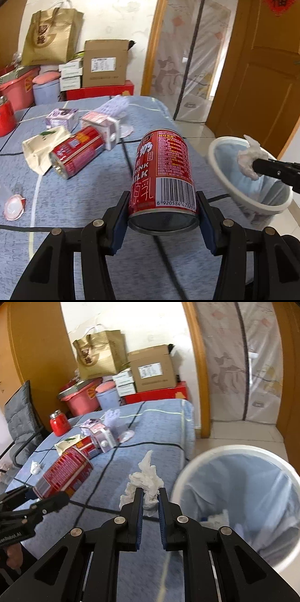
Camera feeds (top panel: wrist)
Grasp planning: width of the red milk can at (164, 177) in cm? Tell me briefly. 4.4 cm, roughly.
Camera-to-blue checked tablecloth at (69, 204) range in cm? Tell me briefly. The depth is 15.8 cm.
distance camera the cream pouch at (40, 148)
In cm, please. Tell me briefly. Somewhere near 18.7 cm.
